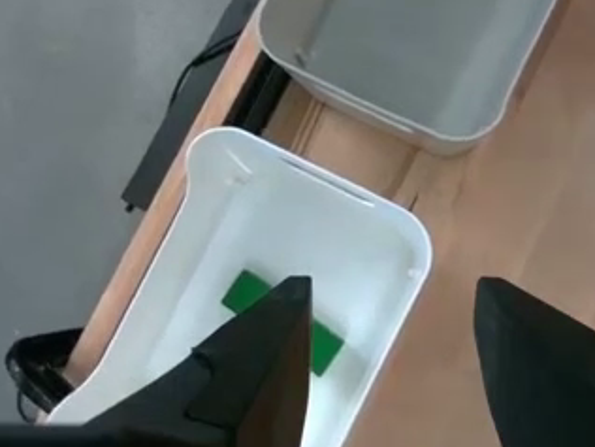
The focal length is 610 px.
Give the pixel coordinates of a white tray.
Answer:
(305, 264)

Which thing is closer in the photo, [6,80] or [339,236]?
[339,236]

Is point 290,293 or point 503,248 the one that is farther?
point 503,248

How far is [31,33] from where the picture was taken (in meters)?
1.388

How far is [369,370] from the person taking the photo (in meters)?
0.354

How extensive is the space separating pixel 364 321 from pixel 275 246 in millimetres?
71

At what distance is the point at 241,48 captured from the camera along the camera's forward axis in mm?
395

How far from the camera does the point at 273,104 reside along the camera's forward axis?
15.46 inches

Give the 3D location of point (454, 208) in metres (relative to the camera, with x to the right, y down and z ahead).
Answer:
(0.096, -0.009, 0.362)

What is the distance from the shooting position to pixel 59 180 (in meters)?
1.337

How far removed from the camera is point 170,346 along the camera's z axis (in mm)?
389

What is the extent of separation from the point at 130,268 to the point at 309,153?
134 millimetres

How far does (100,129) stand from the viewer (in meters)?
1.328

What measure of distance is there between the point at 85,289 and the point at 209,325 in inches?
39.25

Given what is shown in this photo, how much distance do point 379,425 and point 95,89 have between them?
3.832ft

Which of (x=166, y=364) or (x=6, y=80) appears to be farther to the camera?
(x=6, y=80)

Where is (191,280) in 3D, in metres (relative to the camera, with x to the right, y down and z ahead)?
(-0.065, 0.035, 0.390)

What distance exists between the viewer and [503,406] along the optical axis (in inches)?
3.59
